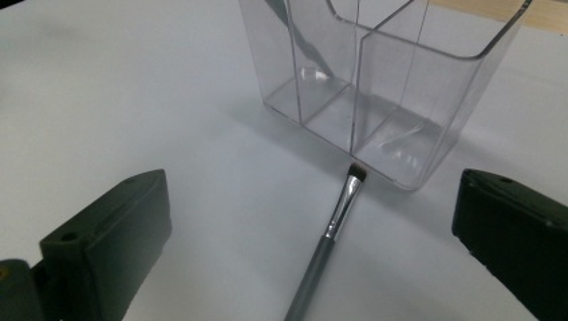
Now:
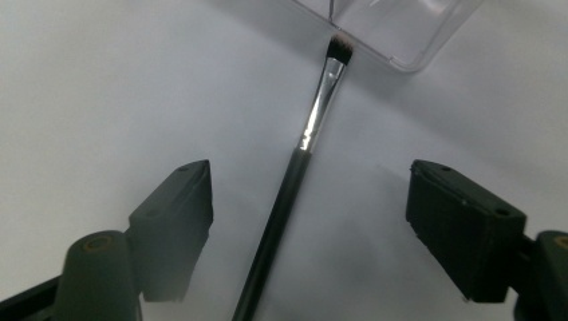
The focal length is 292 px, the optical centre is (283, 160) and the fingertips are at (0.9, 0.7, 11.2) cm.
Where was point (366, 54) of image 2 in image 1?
[376, 176]
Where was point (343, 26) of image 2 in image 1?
[360, 157]
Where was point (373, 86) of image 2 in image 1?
[382, 198]
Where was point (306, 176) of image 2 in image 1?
[330, 261]
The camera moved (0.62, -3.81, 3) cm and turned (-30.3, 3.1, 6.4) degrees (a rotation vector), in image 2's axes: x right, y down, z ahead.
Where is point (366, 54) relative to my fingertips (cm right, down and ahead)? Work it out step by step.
Match in image 1: (376, 176)
Lens distortion: small
With the camera's turn undone = (376, 176) rotated by (30.3, -3.1, -6.4) degrees = (361, 0)
Parallax in y = 0 − 54 = -54 px
Pixels from centre = 0 − 160 = -160 px
Depth = (focal length × move down − pixels from centre × move ahead) / parallax = (292 × (-3.81) − (-160) × 3) / (-54) = (-1112.52 − (-480)) / (-54) = -632.52 / (-54) = 11.7 cm
Right of the camera = (x − centre x) × depth / focal length = (366 − 283) × 11.7 / 292 = 3.3 cm
Down from the camera = (y − centre y) × depth / focal length = (54 − 160) × 11.7 / 292 = -4.2 cm
From the fingertips = (right, down, depth) − fingertips = (3.3, -4.2, 11.7) − (0.9, 0.7, 11.2) = (2.4, -4.9, 0.5) cm
Between the fingers? no
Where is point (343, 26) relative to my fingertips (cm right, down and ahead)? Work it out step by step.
Match in image 1: (360, 157)
Lens distortion: small
With the camera's turn undone = (360, 157) rotated by (30.3, -3.1, -6.4) degrees = (344, -23)
Parallax in y = -23 − 26 = -49 px
Pixels from centre = -23 − 160 = -183 px
Depth = (focal length × move down − pixels from centre × move ahead) / parallax = (292 × (-3.81) − (-183) × 3) / (-49) = (-1112.52 − (-549)) / (-49) = -563.52 / (-49) = 11.5 cm
Right of the camera = (x − centre x) × depth / focal length = (343 − 283) × 11.5 / 292 = 2.4 cm
Down from the camera = (y − centre y) × depth / focal length = (26 − 160) × 11.5 / 292 = -5.3 cm
From the fingertips = (right, down, depth) − fingertips = (2.4, -5.3, 11.5) − (0.9, 0.7, 11.2) = (1.5, -6.0, 0.3) cm
Between the fingers? no
